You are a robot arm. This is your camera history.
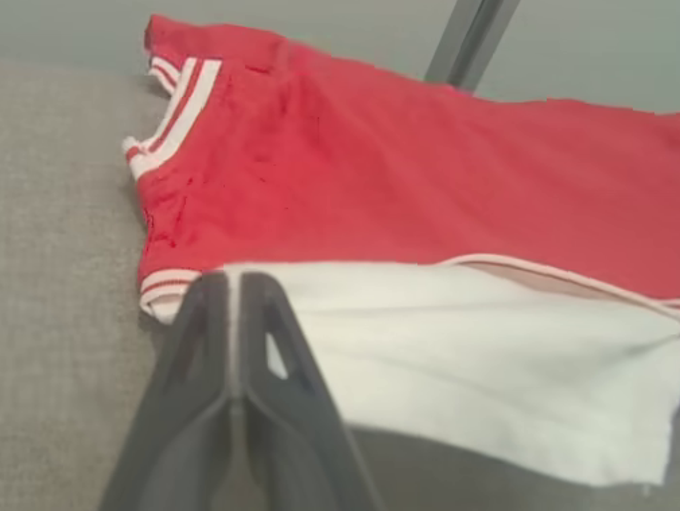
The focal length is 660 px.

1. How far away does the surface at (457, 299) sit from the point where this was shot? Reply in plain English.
The distance between the lens and the surface at (457, 299) is 16.6 cm.
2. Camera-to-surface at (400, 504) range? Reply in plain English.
Relative to the camera, the surface at (400, 504) sits at a depth of 18.0 cm.
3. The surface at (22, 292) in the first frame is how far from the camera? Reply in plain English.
From the lens, the surface at (22, 292) in the first frame is about 19.3 cm away.
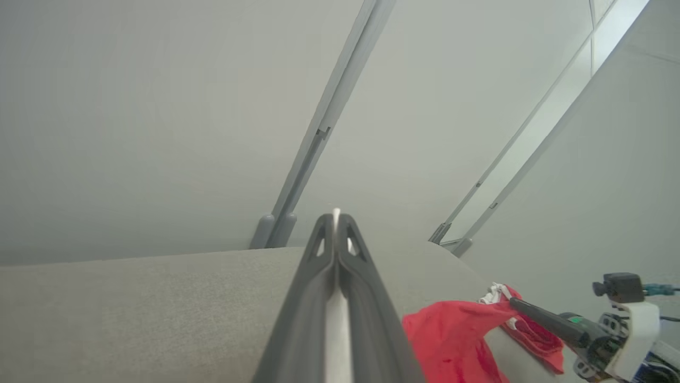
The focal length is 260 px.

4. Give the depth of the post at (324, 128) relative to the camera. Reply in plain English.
The camera depth at the post at (324, 128) is 62.4 cm.
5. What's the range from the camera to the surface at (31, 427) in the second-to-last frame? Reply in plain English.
The camera depth at the surface at (31, 427) in the second-to-last frame is 16.2 cm.
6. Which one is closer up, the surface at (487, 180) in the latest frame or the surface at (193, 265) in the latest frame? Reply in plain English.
Comparing the surface at (487, 180) in the latest frame with the surface at (193, 265) in the latest frame, the nearer to the camera is the surface at (193, 265) in the latest frame.
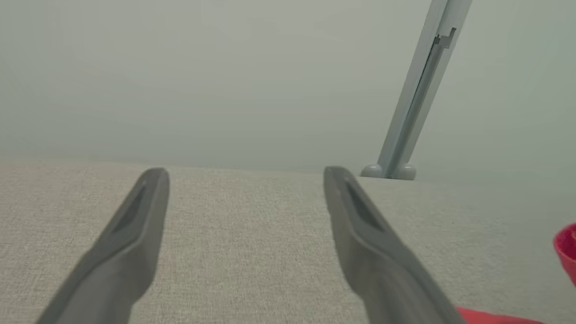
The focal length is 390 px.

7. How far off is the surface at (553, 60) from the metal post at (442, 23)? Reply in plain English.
The direct distance between the metal post at (442, 23) and the surface at (553, 60) works out to 24.6 cm.
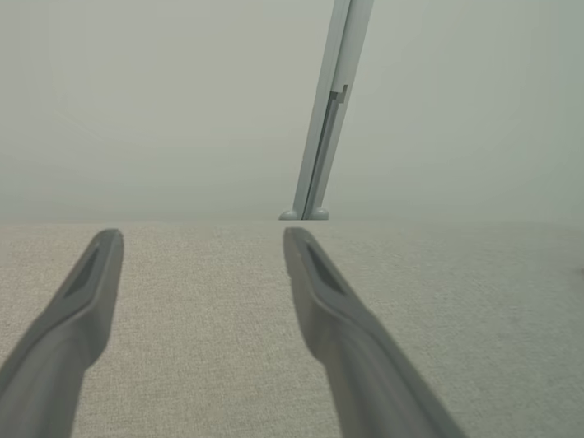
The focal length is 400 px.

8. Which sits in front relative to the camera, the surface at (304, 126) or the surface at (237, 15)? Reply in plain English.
Checking the surface at (304, 126) against the surface at (237, 15), the one with less depth is the surface at (237, 15).
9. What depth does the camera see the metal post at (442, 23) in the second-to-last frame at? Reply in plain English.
The range from the camera to the metal post at (442, 23) in the second-to-last frame is 67.2 cm.
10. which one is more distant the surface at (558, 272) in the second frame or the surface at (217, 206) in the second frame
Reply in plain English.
Checking the surface at (558, 272) in the second frame against the surface at (217, 206) in the second frame, the farther from the camera turns out to be the surface at (558, 272) in the second frame.
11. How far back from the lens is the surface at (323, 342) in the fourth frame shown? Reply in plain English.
From the look of it, the surface at (323, 342) in the fourth frame shown is 8.3 cm from the camera.
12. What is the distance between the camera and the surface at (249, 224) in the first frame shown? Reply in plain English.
Seen from the camera, the surface at (249, 224) in the first frame shown lies at a depth of 22.8 cm.
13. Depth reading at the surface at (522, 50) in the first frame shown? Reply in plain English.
The depth of the surface at (522, 50) in the first frame shown is 74.2 cm.
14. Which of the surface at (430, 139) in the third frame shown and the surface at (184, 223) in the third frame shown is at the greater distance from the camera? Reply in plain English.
Between the surface at (184, 223) in the third frame shown and the surface at (430, 139) in the third frame shown, the one that lies farther from the camera is the surface at (430, 139) in the third frame shown.
